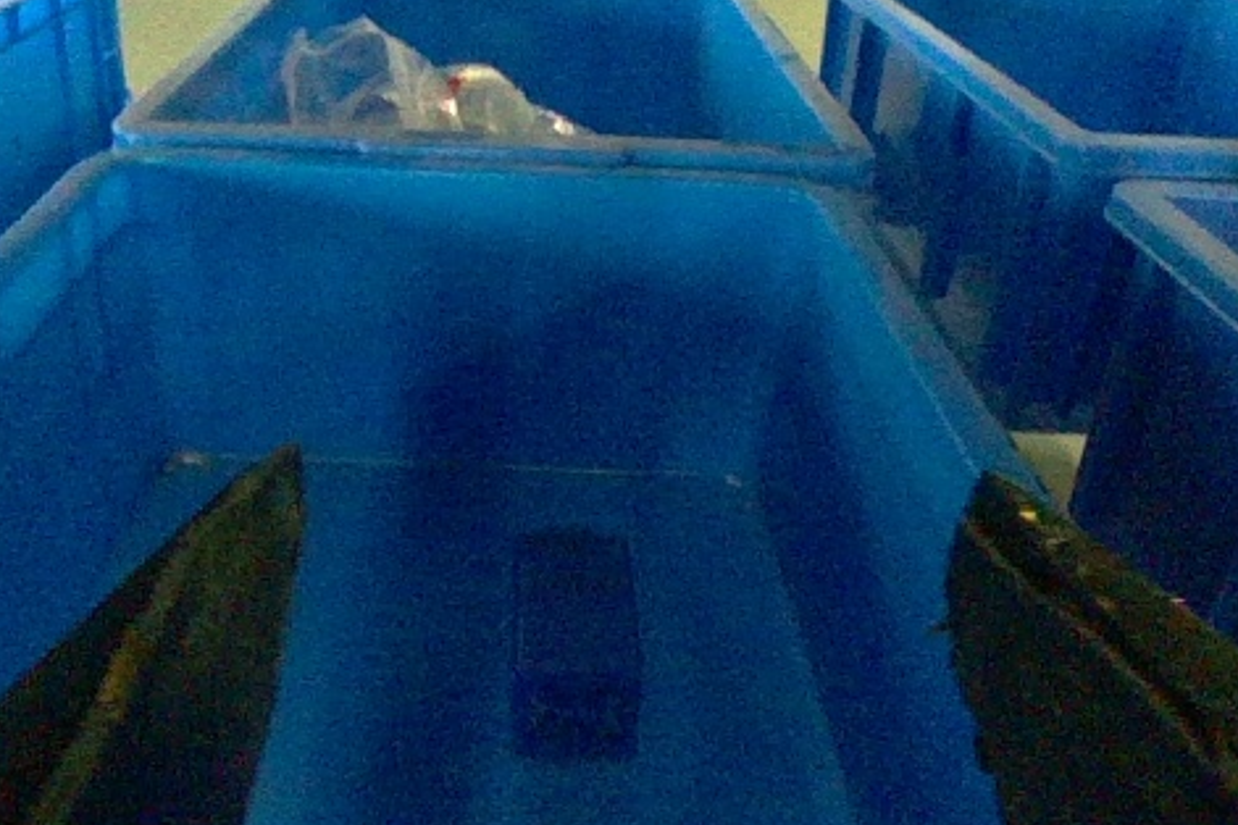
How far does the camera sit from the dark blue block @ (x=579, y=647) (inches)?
I'd estimate 14.5 inches.
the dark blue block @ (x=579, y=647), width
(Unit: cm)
4.2 centimeters
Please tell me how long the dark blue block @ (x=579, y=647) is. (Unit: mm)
Best guess, 82 millimeters.
